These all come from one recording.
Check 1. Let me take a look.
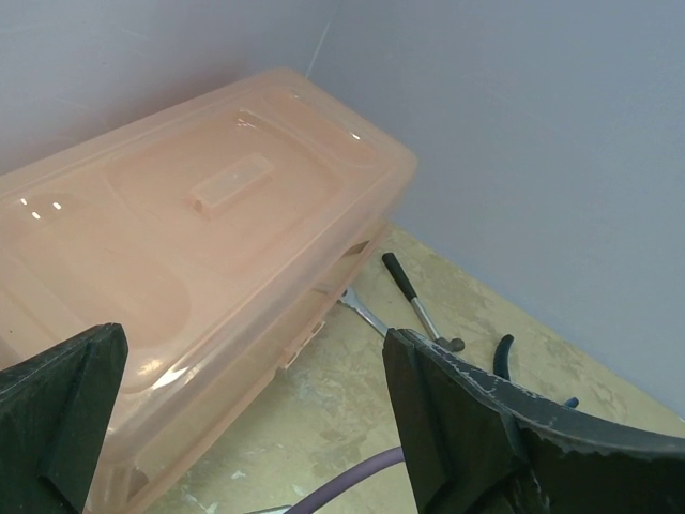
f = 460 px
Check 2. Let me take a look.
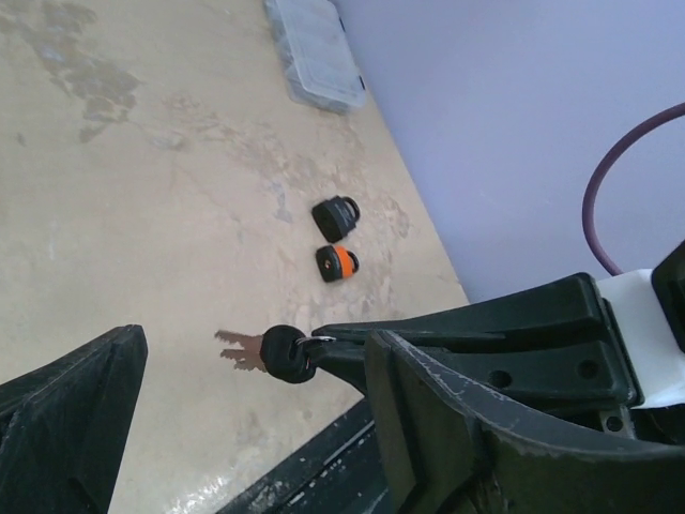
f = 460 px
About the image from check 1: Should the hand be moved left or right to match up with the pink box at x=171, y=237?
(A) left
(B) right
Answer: A
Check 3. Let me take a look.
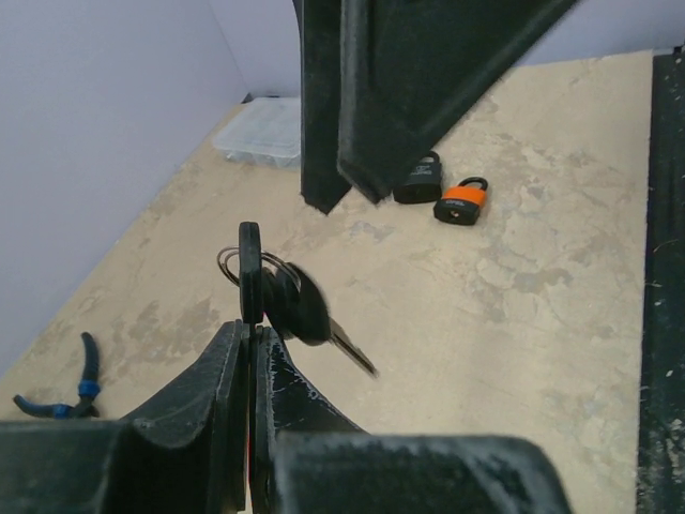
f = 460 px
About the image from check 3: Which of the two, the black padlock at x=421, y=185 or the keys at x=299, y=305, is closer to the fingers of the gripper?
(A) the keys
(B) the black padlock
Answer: A
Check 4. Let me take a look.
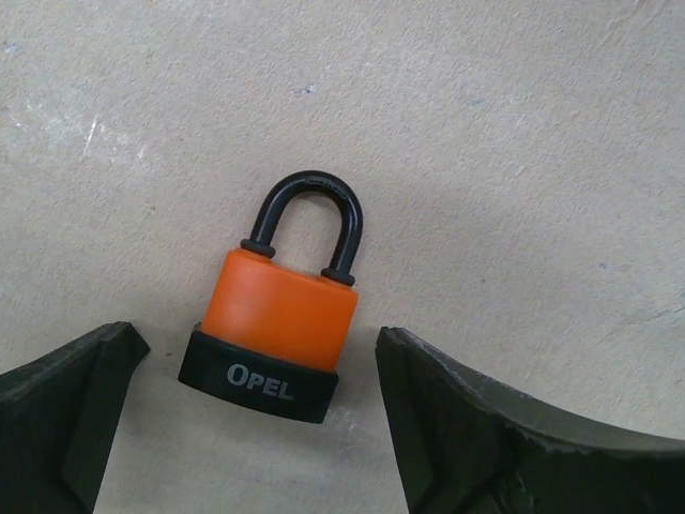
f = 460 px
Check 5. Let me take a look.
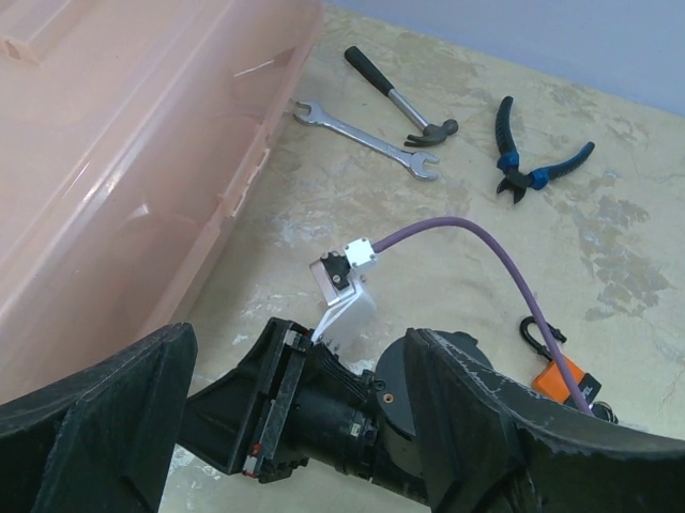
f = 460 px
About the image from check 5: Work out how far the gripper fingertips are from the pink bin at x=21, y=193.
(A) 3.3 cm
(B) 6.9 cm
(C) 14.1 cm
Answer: C
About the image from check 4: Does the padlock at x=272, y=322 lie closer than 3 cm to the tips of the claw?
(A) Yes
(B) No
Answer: A
